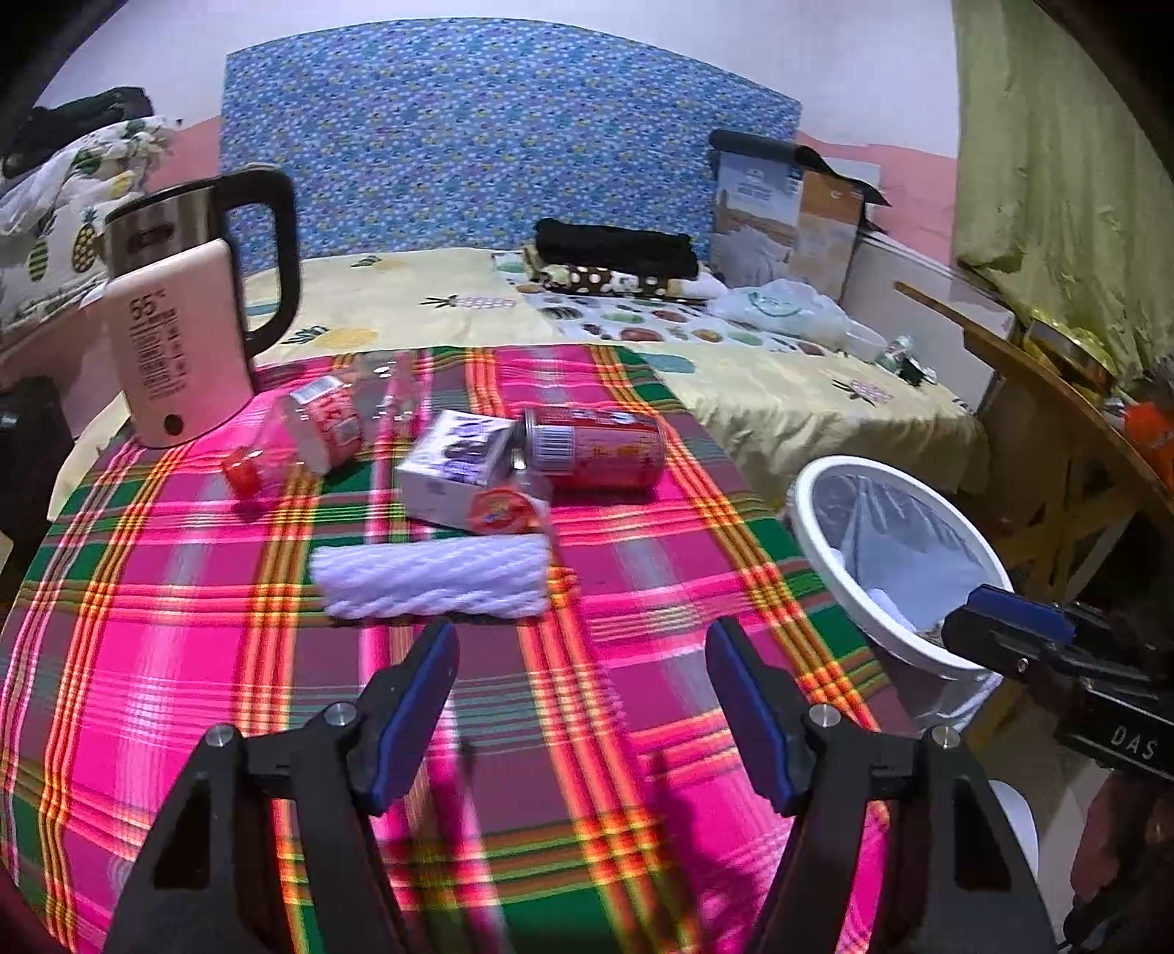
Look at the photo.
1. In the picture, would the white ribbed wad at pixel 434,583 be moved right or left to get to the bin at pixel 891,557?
right
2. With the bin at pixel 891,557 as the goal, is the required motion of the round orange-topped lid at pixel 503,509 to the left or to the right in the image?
right
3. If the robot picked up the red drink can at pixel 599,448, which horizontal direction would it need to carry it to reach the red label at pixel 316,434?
left
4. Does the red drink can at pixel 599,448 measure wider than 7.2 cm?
No
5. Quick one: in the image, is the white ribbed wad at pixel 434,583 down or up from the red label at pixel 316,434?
down
